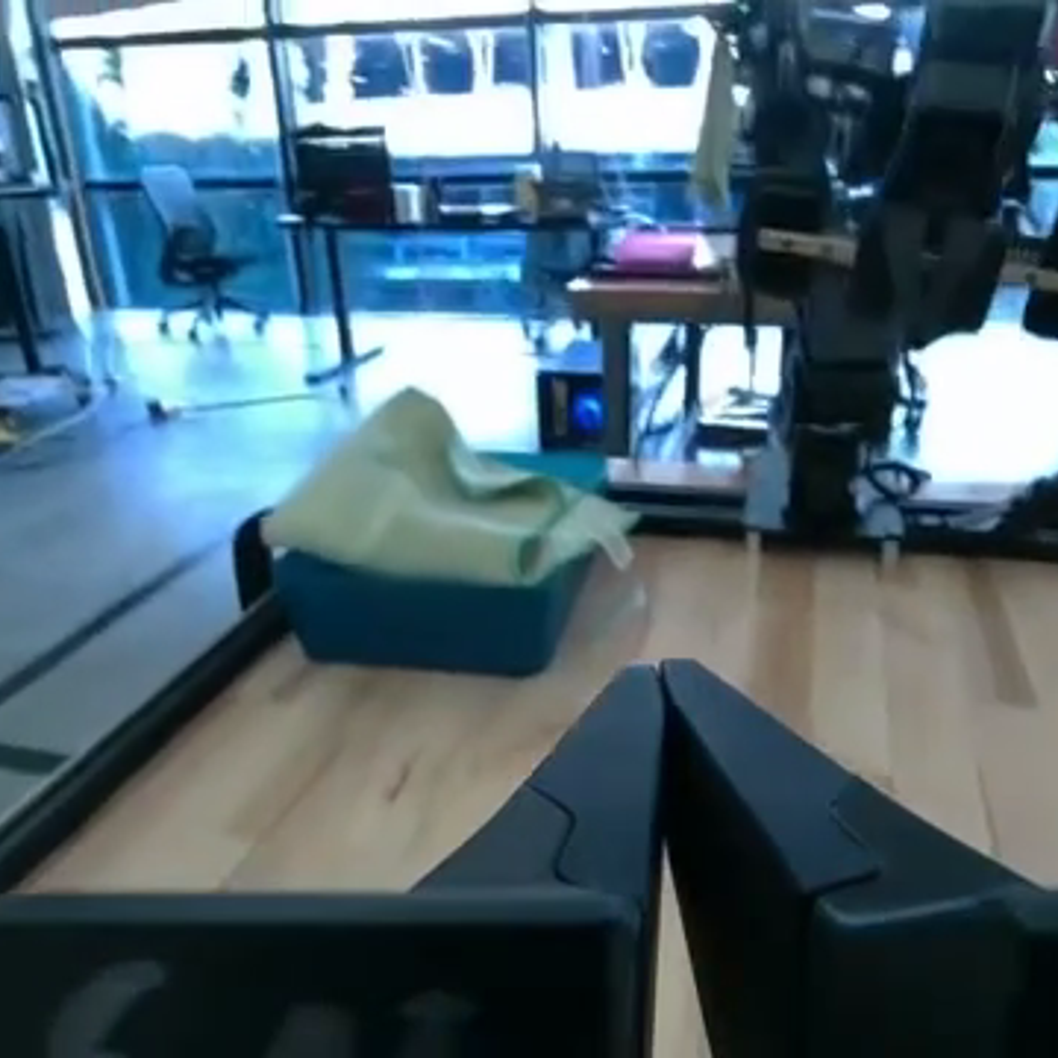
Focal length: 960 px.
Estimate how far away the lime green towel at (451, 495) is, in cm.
67.1
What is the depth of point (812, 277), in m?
0.504
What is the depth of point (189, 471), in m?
3.519
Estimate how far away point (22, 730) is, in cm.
200.3
